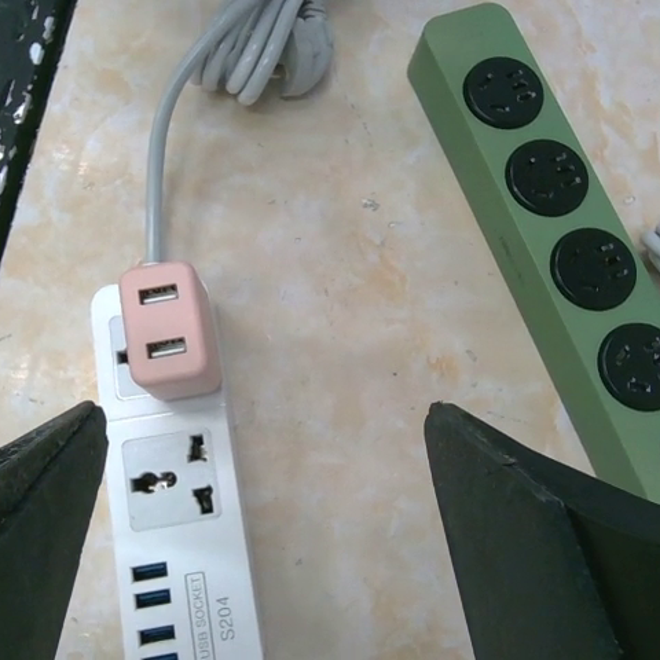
If you average the pixel positions of the plug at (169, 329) and the green power strip at (659, 440), is the result to the right or left of the plug?
Answer:
right
If this photo is mirrored horizontally, which side of the plug will the green power strip at (659, 440) be on, left or right?
Answer:
left
If you rotated this photo by 180 degrees, would the white power strip at (176, 519) be the lower of the two, compared with the plug?
Answer:
no
